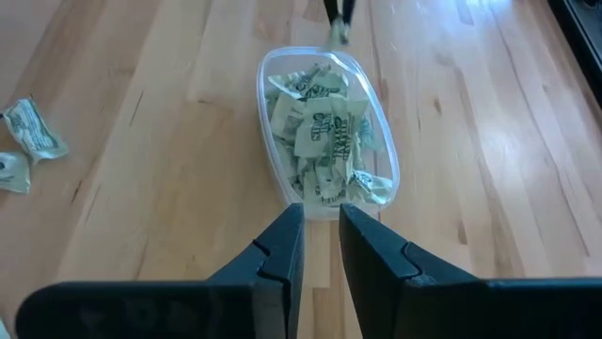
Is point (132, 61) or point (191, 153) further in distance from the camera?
point (132, 61)

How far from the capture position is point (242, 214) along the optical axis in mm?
232

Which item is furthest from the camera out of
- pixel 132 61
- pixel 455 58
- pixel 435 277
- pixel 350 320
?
pixel 455 58

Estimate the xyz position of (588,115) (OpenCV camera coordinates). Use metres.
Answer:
(0.391, -0.072, 0.410)

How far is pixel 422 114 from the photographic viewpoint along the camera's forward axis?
32.9cm

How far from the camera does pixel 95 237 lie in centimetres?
20.0

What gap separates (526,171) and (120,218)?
15.47 inches

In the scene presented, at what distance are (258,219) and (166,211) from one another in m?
0.066

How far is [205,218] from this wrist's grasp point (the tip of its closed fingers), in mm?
140

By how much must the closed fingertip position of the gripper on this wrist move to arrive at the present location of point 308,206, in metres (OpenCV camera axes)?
(-0.004, 0.008, 0.105)

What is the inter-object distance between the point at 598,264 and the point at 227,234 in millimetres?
363

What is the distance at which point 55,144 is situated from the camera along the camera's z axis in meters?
0.213

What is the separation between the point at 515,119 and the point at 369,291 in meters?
0.389

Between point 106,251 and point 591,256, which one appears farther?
point 591,256

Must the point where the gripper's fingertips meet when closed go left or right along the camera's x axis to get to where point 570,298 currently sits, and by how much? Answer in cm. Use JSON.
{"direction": "right", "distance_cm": 2.1}

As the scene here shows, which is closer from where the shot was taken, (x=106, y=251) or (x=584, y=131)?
(x=106, y=251)

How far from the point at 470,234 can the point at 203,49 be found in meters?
0.302

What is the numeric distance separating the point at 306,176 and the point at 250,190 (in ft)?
0.159

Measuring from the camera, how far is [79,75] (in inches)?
9.66

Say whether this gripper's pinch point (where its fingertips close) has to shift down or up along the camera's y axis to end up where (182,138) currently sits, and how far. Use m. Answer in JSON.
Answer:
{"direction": "up", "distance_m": 0.042}

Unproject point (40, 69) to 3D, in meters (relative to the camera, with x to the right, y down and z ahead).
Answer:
(-0.204, -0.079, 0.239)

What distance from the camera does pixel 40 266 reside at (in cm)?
18.5

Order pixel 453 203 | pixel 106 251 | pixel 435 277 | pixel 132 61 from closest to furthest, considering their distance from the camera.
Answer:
1. pixel 435 277
2. pixel 106 251
3. pixel 132 61
4. pixel 453 203

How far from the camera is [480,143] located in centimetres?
33.3

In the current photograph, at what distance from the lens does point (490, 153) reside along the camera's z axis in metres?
0.331

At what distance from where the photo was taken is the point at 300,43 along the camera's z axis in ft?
1.072

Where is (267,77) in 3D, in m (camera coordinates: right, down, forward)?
(-0.025, -0.072, 0.241)
